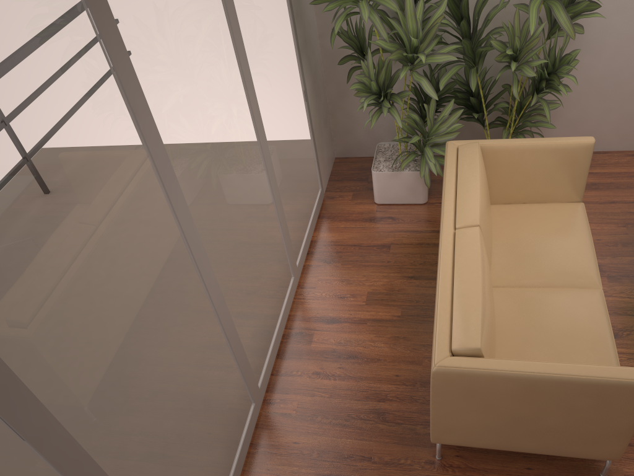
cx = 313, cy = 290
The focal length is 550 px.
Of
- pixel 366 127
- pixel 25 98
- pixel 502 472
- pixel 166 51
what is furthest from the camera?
pixel 366 127

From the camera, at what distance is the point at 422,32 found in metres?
3.33

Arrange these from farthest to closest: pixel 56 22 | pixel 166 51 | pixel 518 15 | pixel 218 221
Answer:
1. pixel 518 15
2. pixel 218 221
3. pixel 166 51
4. pixel 56 22

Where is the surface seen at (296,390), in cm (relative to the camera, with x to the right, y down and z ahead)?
(-10, 59, 328)

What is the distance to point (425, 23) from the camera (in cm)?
373

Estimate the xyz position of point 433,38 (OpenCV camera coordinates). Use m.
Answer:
(0.72, -1.52, 3.29)

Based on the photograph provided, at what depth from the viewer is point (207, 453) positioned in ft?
8.28

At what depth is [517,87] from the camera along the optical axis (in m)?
3.37

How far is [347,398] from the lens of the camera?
3.18 m

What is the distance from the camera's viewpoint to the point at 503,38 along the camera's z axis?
3969mm

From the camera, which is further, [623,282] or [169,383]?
[623,282]

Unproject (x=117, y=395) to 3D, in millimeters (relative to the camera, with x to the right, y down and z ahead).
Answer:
(-652, 348, 1821)

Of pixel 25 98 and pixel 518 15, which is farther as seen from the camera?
pixel 518 15

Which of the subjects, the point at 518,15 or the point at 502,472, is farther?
the point at 518,15

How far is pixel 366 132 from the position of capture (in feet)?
15.6

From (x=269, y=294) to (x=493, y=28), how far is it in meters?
2.55

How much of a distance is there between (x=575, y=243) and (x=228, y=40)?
221cm

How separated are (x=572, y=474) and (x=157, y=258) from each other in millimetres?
2210

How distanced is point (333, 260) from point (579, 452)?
2095 millimetres

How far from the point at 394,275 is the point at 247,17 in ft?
6.16

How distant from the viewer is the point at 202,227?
2.39 m

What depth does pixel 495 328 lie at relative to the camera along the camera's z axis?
2.66 m

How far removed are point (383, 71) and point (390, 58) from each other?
0.25 meters
